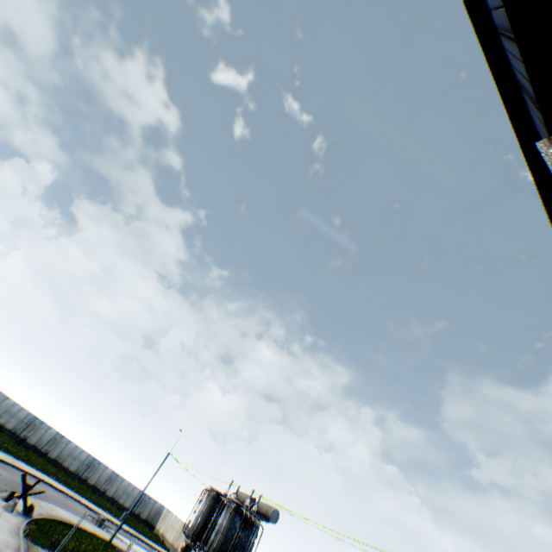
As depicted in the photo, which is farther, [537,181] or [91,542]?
[91,542]

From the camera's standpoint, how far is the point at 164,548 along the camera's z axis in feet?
129

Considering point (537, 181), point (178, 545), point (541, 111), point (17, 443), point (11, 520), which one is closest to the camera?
point (541, 111)

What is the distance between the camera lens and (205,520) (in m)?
17.4

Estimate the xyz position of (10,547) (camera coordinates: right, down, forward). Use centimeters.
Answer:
(-1290, 1319, 1342)

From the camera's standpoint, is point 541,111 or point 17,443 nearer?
point 541,111

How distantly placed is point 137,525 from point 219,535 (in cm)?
3642

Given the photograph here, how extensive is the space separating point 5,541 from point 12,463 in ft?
64.3

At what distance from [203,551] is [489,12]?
25720 mm

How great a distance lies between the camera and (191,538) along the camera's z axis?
16.7 metres

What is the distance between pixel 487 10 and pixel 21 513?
32944 millimetres

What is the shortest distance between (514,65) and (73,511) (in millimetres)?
42695

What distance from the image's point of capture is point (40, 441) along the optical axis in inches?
1604

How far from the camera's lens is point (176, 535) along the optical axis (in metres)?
42.6

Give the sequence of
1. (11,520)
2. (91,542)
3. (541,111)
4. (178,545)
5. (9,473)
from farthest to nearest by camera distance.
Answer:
(178,545), (9,473), (91,542), (11,520), (541,111)

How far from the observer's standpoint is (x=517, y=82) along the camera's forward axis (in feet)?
22.2

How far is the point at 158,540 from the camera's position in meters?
40.3

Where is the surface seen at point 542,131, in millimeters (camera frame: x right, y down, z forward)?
(5471, -2961, 5656)

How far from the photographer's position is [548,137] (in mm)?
4266

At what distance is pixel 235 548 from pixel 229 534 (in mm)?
720

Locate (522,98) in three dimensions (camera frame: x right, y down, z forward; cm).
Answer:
(632, -455, 709)

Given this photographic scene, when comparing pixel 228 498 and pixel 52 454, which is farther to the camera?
pixel 52 454

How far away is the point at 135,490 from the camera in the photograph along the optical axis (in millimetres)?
46781
